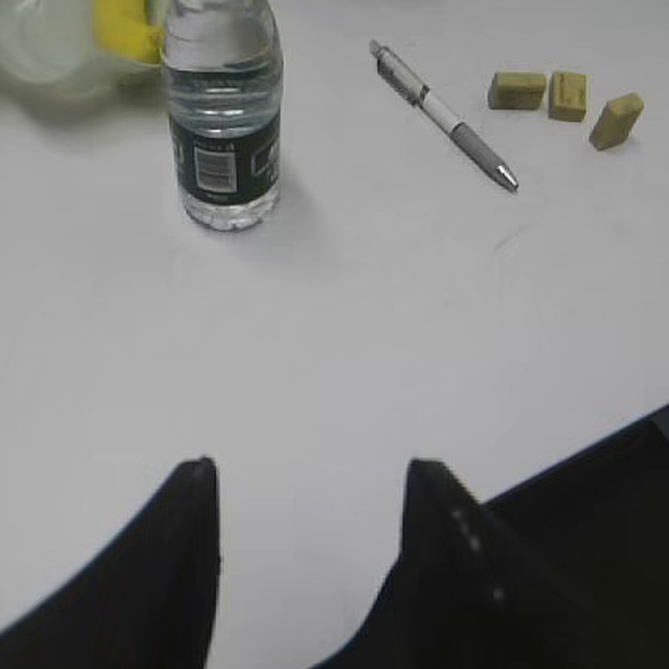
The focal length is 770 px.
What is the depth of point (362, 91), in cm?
50.5
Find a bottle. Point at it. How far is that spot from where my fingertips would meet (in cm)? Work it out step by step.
Where the fingertips would meet: pixel (310, 535), depth ≈ 12.0 cm
Bottle: pixel (221, 55), depth ≈ 34.2 cm
Ahead = object depth − fingertip depth = 34.2 − 12.0 = 22.2 cm
Right of the fingertips ≈ -3.4 cm
Down from the fingertips ≈ -14.7 cm
Straight-line distance = √(ahead² + right² + down²) = √(22.2² + (-3.4)² + (-14.7)²) = 26.8 cm
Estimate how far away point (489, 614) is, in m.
0.077
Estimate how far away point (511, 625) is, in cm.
7.5
